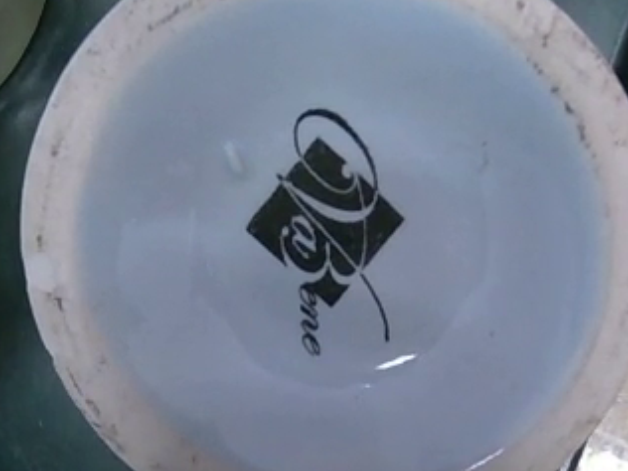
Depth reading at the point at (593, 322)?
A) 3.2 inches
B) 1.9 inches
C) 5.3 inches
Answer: A) 3.2 inches
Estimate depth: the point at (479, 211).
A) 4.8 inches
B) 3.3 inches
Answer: B) 3.3 inches
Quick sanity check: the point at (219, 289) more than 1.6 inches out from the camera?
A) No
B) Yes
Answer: B) Yes
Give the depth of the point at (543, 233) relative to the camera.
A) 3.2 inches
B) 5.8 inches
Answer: A) 3.2 inches
